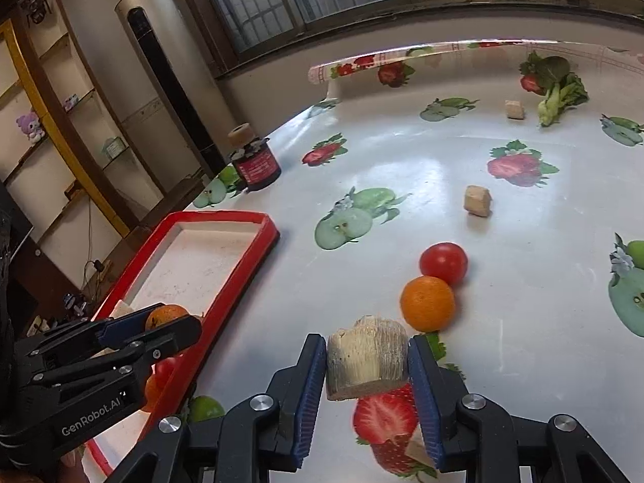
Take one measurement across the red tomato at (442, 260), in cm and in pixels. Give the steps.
Physical span: about 3.3 cm
Edges: (422, 252), (467, 271)
Span in the image = sqrt((467 - 422)^2 + (271 - 252)^2) = 49 px
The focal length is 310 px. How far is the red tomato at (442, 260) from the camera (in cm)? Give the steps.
Depth = focal length * physical span / span in the image = 310 * 3.3 / 49 = 20.9 cm
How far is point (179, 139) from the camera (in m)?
1.806
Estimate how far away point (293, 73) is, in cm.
148.3
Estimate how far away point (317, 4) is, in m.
1.265
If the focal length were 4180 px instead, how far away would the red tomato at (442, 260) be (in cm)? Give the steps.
Depth = focal length * physical span / span in the image = 4180 * 3.3 / 49 = 281.5 cm
